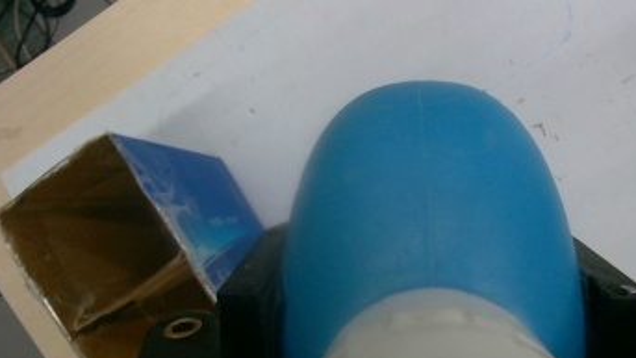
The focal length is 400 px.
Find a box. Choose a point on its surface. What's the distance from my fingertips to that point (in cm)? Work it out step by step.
Where the fingertips would meet: pixel (405, 249), depth ≈ 11.4 cm
Box: pixel (132, 229), depth ≈ 38.0 cm
Forward = object depth - fingertip depth = 38.0 - 11.4 = 26.6 cm
Right of the fingertips ≈ -23.6 cm
Down from the fingertips ≈ -0.2 cm
Total distance = √(forward² + right² + down²) = √(26.6² + (-23.6)² + (-0.2)²) = 35.6 cm
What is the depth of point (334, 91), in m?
0.41
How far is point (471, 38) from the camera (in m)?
0.40
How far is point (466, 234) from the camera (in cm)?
7.2
